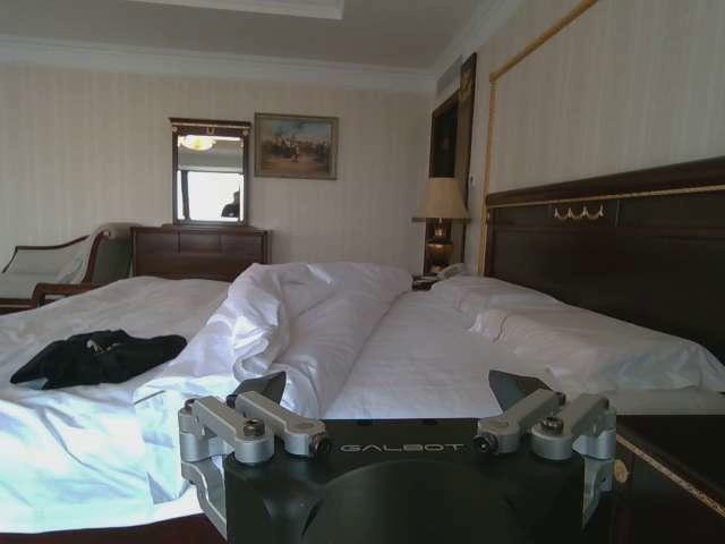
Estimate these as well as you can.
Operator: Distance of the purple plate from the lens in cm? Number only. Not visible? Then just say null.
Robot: null
Operator: Depth of the clothes from the viewer in cm? Number only. Not visible? Then just say null.
Robot: 100
